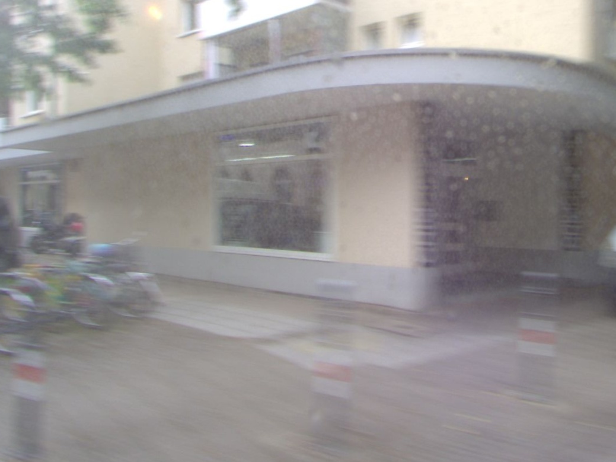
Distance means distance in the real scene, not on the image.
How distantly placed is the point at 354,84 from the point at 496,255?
6.36m

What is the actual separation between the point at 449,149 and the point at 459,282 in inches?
137

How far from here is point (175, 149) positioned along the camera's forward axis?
13201 mm

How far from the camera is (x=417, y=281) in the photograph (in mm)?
8316

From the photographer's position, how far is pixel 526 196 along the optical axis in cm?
1163

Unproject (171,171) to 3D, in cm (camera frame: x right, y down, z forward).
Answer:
(-294, -127, 1340)

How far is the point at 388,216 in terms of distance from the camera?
344 inches

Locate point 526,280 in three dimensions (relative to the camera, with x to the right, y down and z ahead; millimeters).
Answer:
(4452, 991, 11420)

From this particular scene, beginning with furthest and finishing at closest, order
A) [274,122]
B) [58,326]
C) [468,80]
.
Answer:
[274,122] > [58,326] > [468,80]

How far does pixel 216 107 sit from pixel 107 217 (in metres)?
7.36

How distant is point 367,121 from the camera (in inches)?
355

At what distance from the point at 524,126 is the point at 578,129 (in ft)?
3.78

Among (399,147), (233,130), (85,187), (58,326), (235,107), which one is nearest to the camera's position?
(58,326)

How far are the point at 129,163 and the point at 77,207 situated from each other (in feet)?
20.8

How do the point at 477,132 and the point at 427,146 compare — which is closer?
the point at 427,146

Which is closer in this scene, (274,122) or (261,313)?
(261,313)

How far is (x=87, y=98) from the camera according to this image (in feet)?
68.9

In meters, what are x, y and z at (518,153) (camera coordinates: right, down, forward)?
(4.44, -1.57, 11.74)

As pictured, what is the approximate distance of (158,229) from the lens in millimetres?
13827

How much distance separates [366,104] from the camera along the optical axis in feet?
28.3

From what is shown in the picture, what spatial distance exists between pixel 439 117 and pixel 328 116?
1859 millimetres

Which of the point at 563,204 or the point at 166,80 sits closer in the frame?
the point at 563,204

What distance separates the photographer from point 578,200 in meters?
10.7
